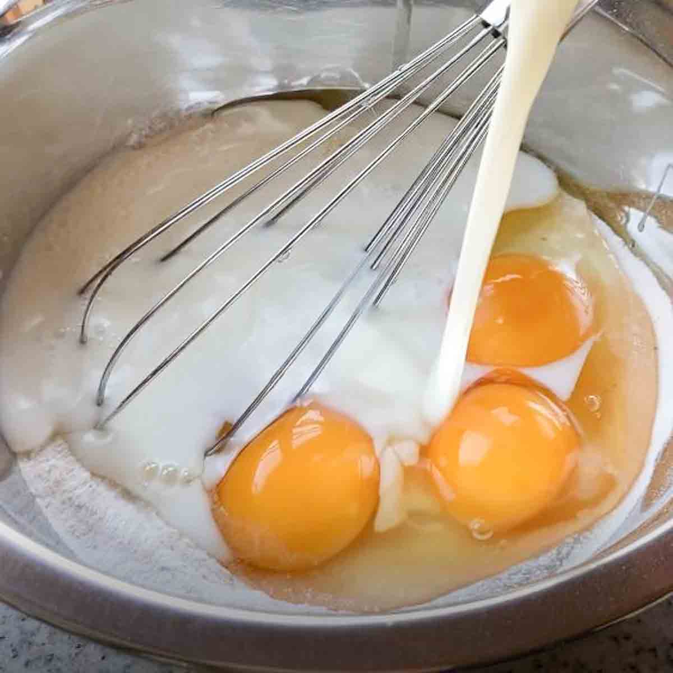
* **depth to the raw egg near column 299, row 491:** 33.7 cm
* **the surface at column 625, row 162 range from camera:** 40.3 cm
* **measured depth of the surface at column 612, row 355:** 38.2 cm
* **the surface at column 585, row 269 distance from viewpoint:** 39.8 cm
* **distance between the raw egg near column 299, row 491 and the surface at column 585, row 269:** 11.3 cm
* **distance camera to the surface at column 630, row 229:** 40.4 cm
